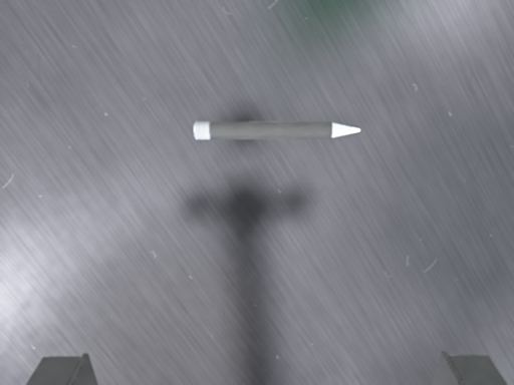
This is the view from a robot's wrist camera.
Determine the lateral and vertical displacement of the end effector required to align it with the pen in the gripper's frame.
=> right by 0.4 centimetres and up by 2.8 centimetres
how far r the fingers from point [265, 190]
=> roughly 12.9 centimetres
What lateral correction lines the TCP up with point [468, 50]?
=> right by 11.6 centimetres
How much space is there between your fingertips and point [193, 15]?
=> roughly 18.1 centimetres
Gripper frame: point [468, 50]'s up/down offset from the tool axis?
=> up by 6.6 centimetres
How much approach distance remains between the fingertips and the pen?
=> roughly 13.0 centimetres
